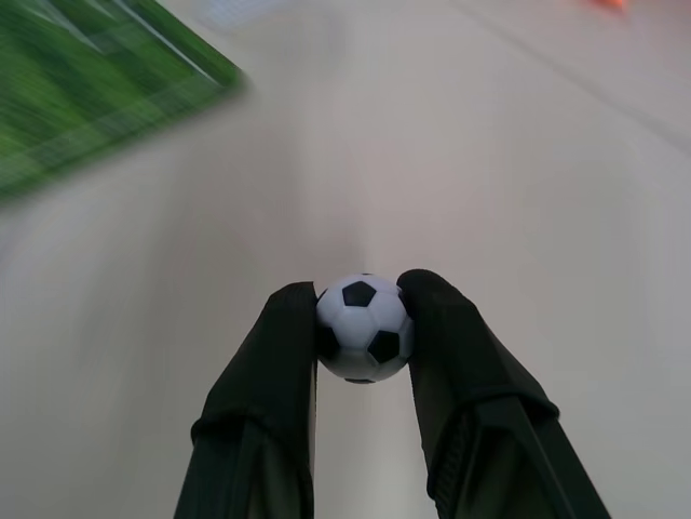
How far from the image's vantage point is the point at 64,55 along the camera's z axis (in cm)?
20.7

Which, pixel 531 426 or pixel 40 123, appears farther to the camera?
pixel 40 123

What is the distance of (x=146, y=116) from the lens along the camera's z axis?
0.635 ft

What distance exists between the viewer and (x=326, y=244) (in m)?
0.171

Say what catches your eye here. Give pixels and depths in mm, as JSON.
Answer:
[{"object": "tiny black-and-white soccer ball", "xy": [361, 328], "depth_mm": 80}]

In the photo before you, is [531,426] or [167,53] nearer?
[531,426]

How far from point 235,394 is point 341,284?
0.108 feet

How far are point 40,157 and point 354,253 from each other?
0.136m

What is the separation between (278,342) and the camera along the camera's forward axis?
69 millimetres

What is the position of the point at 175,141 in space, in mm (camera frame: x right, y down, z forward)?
(-73, -52, 188)

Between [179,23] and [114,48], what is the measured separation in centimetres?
3.8

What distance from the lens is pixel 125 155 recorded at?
0.181 metres

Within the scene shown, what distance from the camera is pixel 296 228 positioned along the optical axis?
0.569 ft

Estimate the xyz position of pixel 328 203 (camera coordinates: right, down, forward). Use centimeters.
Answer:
(-0.5, -2.4, 18.3)

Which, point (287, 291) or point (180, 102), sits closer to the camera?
point (287, 291)

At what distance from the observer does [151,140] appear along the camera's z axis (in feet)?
0.614

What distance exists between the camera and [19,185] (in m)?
0.165

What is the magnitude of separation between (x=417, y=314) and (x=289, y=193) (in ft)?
0.377
